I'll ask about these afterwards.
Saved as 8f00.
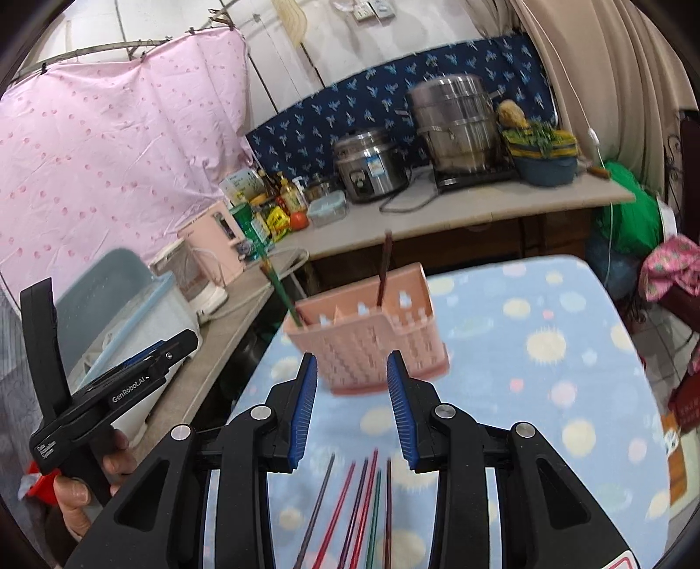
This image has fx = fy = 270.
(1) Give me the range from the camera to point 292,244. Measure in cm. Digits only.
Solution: 94.5
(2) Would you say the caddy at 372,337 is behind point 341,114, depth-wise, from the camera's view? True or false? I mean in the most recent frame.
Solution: False
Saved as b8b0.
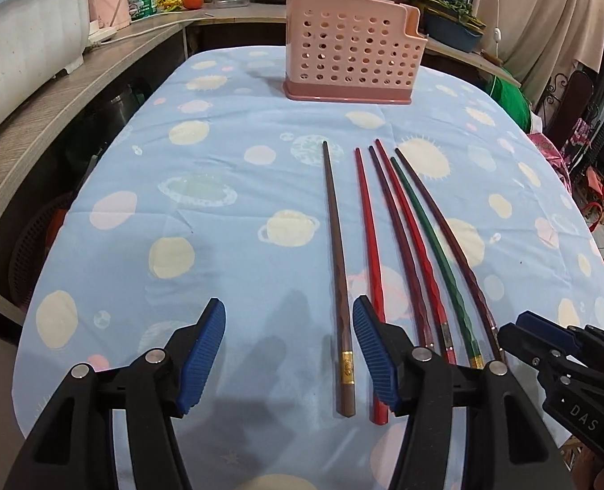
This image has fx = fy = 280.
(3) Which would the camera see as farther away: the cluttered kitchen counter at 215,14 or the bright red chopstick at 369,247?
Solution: cluttered kitchen counter
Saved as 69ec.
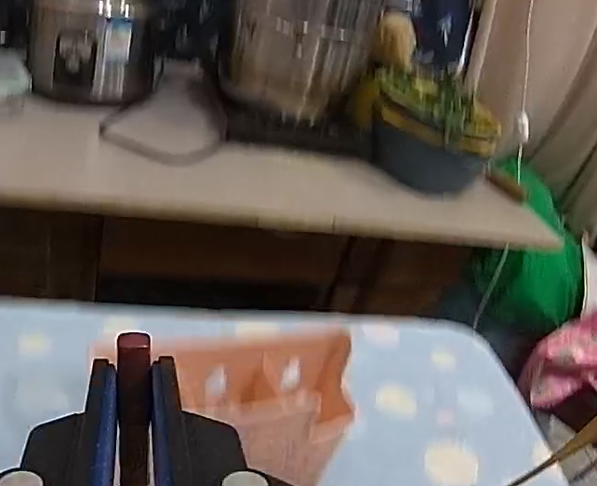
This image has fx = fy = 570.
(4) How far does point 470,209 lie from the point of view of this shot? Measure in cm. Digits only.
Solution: 100.8
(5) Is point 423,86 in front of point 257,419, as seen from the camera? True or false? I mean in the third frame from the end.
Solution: False
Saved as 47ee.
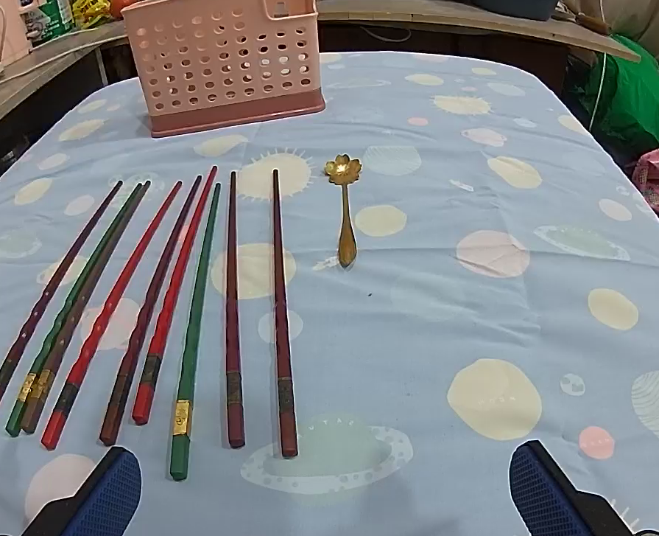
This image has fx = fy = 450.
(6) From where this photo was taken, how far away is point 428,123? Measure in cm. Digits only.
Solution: 42.7
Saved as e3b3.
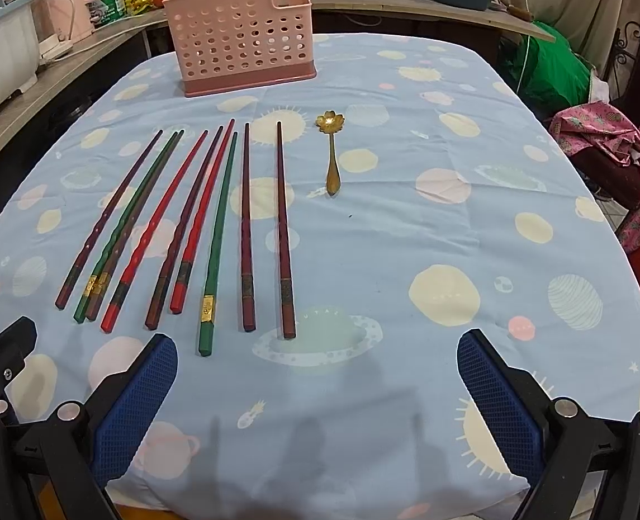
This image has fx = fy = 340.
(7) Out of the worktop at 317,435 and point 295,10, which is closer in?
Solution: worktop at 317,435
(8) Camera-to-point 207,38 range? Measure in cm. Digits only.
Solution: 35.7
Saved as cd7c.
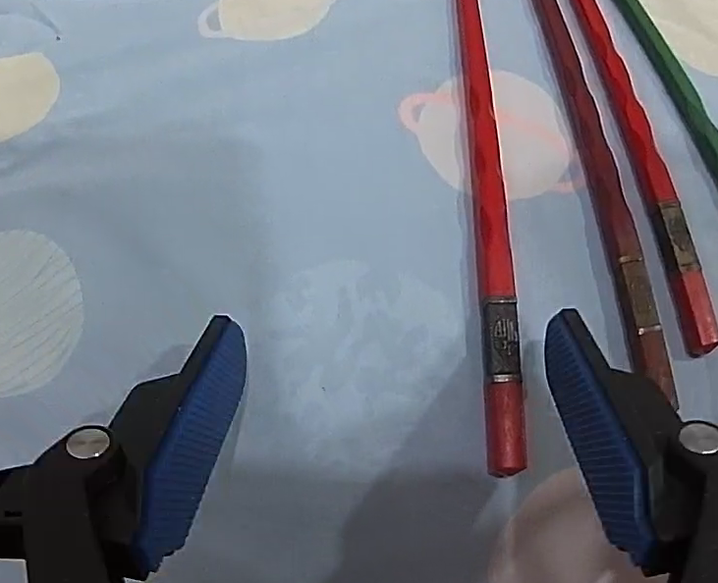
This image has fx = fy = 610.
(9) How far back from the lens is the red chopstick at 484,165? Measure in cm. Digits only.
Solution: 14.9
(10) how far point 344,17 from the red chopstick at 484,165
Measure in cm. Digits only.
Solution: 6.6
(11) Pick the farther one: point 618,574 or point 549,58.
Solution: point 549,58
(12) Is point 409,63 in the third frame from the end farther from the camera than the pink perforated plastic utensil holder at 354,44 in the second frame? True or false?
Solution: True
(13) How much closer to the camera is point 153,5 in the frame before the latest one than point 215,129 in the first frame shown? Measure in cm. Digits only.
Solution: 12.9
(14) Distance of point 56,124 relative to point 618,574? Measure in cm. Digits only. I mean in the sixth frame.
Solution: 18.9
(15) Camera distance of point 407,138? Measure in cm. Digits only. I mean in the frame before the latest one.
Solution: 32.3
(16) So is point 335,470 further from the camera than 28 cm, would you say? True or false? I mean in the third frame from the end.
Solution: False
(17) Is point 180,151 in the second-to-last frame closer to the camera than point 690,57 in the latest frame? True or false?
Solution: False
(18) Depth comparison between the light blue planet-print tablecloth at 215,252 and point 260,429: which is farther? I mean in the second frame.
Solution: light blue planet-print tablecloth at 215,252
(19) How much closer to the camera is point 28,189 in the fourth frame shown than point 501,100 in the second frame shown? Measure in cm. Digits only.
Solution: 36.7
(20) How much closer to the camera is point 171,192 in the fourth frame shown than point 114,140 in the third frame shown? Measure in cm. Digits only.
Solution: 49.5
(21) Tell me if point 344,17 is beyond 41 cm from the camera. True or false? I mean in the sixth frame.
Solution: False
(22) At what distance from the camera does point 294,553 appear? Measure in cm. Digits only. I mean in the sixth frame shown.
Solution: 12.3
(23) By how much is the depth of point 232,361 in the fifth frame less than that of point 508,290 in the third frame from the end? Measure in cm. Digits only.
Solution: 6.4
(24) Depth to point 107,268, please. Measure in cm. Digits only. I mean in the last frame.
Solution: 14.5
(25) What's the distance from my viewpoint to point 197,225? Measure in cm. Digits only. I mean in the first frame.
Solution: 71.8
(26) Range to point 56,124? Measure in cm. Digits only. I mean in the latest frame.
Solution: 15.8
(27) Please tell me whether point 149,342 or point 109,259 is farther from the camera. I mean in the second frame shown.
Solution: point 109,259
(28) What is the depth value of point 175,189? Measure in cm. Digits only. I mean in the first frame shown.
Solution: 79.2
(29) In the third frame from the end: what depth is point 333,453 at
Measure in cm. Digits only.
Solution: 19.2
